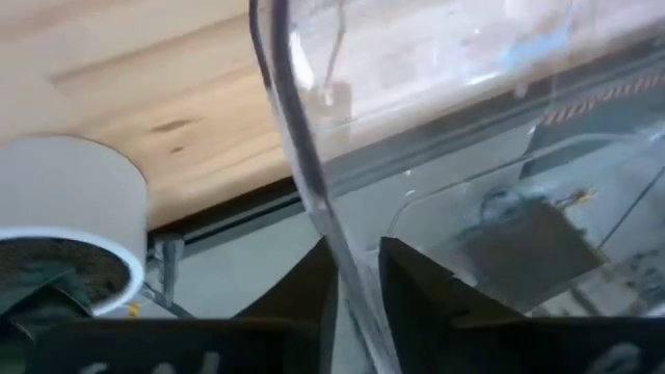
**Question:** distance the surface at 81,294 and the surface at 77,205
[A] 0.6 inches
[B] 1.1 inches
[C] 2.0 inches
**Answer:** [C]

**Question:** Depth reading at the surface at 404,91?
[A] 10.5 inches
[B] 5.5 inches
**Answer:** [A]

**Question:** is the camera less than 4.4 inches away from the surface at 343,130
[A] Yes
[B] No
**Answer:** [B]

